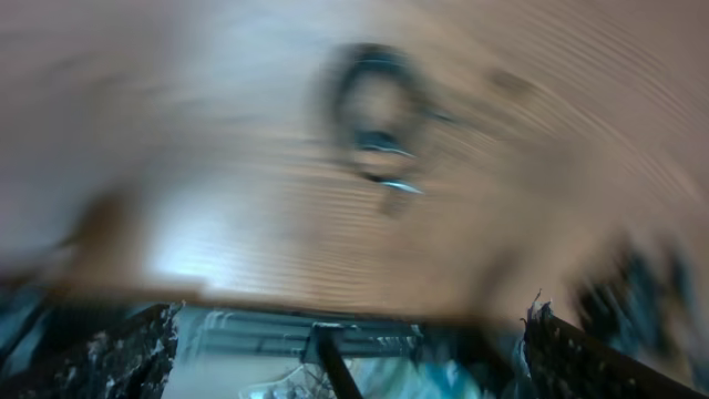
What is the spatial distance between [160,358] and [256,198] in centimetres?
29.2

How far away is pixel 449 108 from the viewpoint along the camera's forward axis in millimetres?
415

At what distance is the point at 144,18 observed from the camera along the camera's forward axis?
28.6cm

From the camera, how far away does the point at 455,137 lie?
0.43m

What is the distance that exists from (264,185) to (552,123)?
0.38 metres

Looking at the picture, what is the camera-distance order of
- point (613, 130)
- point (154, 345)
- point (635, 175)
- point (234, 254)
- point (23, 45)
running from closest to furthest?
point (154, 345) → point (23, 45) → point (234, 254) → point (613, 130) → point (635, 175)

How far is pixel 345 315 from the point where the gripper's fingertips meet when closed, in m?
0.39

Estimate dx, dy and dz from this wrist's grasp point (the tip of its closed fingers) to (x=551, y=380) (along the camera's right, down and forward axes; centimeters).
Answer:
(4.7, 0.9, -1.1)

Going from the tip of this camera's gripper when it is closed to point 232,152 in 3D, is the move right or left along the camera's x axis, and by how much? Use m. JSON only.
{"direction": "left", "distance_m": 0.119}

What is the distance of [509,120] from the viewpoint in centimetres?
45.2

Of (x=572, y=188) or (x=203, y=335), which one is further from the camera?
(x=572, y=188)

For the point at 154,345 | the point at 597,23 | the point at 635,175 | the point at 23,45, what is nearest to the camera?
the point at 154,345

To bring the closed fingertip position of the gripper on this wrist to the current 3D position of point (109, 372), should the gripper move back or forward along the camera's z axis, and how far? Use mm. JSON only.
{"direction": "back", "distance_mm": 24}

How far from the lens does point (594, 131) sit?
0.51 m

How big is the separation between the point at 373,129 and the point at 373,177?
56 millimetres

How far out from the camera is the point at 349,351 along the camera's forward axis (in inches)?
18.27

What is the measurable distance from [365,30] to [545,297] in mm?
530

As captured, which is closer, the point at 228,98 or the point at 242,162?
the point at 228,98

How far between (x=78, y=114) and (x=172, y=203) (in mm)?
104

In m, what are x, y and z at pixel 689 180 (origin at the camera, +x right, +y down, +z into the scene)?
(0.605, -0.037, 0.646)

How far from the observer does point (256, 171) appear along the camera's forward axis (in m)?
0.36

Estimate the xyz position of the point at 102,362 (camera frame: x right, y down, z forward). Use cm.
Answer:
(-4.9, 3.1, 6.8)

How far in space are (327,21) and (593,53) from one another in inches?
14.11

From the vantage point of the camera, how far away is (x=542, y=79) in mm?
448

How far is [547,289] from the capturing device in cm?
60.9

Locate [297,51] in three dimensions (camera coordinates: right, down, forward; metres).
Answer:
(-0.055, -0.139, 0.336)

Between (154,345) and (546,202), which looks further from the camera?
(546,202)
